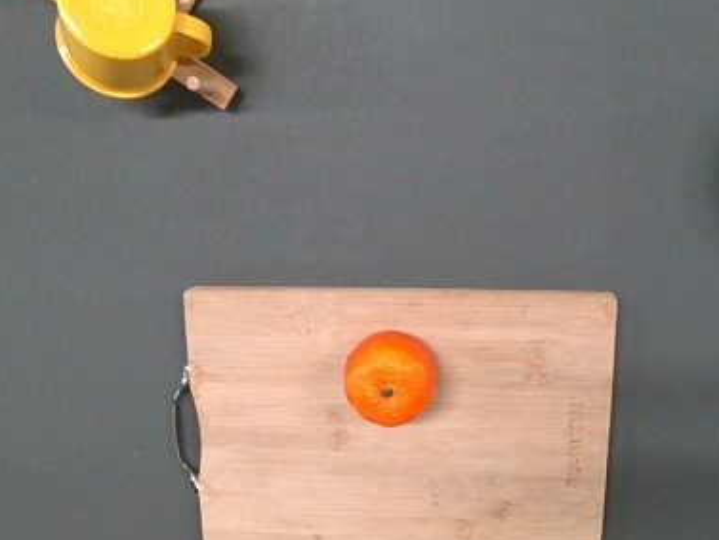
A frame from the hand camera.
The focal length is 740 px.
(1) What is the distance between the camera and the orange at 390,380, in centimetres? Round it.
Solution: 51 cm
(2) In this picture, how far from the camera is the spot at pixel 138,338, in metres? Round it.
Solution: 0.61 m
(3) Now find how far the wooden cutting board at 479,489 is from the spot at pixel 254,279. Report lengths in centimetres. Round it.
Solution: 24 cm
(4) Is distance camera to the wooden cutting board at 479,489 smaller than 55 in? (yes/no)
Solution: yes
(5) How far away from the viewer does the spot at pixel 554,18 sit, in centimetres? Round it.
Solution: 53 cm
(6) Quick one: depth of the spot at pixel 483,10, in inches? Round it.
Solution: 21 in
